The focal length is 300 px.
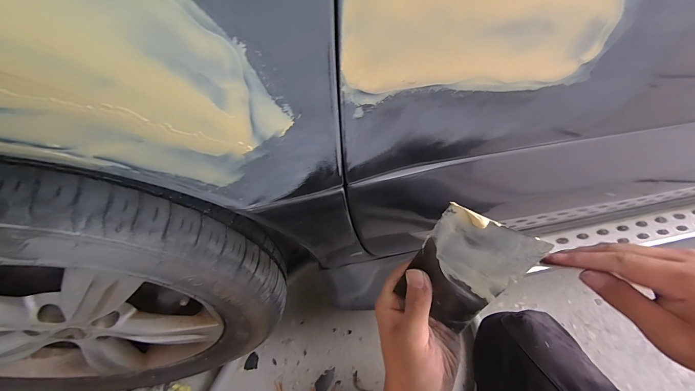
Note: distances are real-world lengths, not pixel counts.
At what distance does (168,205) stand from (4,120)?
0.183m

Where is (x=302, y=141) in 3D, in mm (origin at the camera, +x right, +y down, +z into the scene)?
(-40, -47, 263)

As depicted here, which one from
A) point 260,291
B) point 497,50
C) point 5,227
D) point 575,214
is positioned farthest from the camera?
point 575,214

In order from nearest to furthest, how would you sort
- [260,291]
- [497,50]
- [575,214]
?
[497,50] < [260,291] < [575,214]

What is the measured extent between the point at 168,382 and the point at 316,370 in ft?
1.112

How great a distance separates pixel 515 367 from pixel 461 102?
440 millimetres

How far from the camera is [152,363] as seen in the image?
64.4cm

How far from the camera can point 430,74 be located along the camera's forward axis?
9.86 inches

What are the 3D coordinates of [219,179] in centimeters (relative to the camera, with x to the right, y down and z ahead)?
(-11.4, -1.4, 26.8)

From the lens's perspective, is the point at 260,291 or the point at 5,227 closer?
the point at 5,227

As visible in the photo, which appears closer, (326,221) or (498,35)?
(498,35)

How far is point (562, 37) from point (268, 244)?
452mm

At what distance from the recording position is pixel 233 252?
0.415 meters

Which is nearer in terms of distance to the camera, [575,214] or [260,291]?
[260,291]

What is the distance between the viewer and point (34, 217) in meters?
0.289

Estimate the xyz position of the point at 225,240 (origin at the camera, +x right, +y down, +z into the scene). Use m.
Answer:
(-0.166, 0.062, 0.409)

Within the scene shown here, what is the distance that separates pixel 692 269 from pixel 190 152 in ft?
1.224

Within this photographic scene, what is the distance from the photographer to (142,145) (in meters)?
0.227

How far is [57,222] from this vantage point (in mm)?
298

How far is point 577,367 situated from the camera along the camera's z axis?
441mm

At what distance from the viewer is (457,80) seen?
0.848 feet

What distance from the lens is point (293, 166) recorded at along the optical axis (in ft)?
0.918

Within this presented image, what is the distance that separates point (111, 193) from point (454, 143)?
1.231 ft
